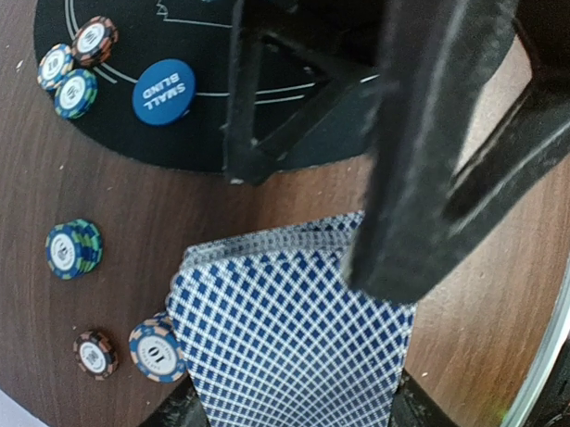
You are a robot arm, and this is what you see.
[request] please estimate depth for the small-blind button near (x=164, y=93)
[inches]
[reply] The camera is 7.5 in from the small-blind button near (x=164, y=93).
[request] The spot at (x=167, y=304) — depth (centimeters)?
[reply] Estimated at 6.6 cm.
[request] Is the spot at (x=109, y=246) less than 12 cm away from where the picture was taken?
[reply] no
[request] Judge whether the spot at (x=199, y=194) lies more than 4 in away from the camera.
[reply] yes
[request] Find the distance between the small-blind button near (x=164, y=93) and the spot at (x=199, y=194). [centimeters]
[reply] About 7.5 cm.
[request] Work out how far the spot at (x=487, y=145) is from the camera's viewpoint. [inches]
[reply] The camera is 2.0 in from the spot at (x=487, y=145).
